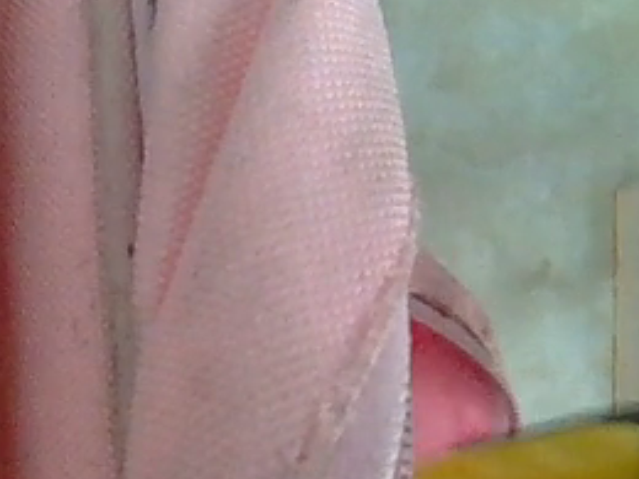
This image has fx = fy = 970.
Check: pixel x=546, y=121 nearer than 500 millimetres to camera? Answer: Yes
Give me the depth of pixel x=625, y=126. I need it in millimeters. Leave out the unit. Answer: 437
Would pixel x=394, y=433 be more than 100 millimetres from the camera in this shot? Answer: No
